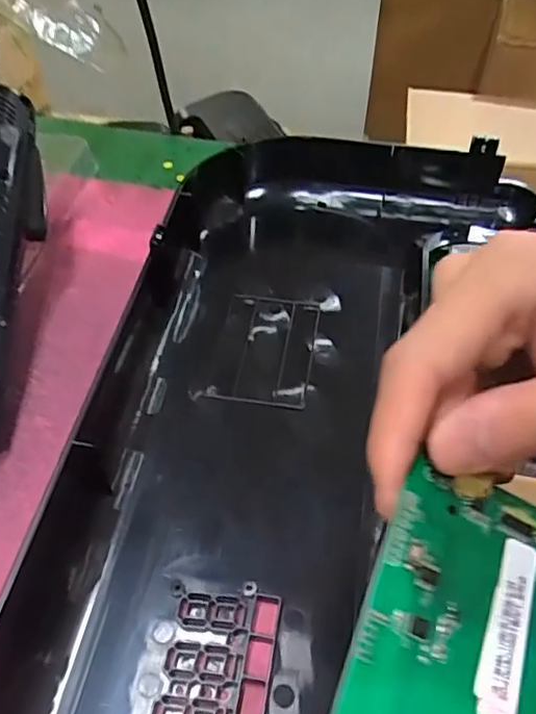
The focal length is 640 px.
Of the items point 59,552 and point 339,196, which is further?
point 339,196

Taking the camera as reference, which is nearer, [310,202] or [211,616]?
[211,616]

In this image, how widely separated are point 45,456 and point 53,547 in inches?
2.18

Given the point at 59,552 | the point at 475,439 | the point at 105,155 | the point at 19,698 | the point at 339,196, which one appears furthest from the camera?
the point at 105,155

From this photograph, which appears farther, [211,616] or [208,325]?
[208,325]

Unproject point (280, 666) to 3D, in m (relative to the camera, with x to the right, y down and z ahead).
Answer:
(0.005, 0.115, 0.228)

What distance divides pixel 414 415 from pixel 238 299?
200 millimetres

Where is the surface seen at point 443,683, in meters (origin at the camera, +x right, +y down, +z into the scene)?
(0.044, 0.081, 0.154)

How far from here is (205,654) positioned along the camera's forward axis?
0.750ft

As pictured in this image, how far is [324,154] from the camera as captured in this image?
0.405m

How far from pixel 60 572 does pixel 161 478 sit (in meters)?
0.059

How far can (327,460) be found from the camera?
0.313 metres

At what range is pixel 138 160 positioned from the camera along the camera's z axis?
1.570 ft

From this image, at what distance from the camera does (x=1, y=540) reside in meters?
0.263

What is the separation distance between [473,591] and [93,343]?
0.789 ft

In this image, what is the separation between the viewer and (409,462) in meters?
0.178

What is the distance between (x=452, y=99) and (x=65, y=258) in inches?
35.42

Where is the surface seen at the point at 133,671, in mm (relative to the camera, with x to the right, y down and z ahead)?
(-50, 116, 226)

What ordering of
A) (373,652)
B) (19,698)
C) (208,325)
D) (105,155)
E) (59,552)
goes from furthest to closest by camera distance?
(105,155), (208,325), (59,552), (19,698), (373,652)

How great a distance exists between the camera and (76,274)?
38.3 centimetres

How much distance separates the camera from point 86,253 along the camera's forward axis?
1.295 feet

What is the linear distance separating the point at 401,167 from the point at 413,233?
0.045 m

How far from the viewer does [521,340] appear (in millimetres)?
187
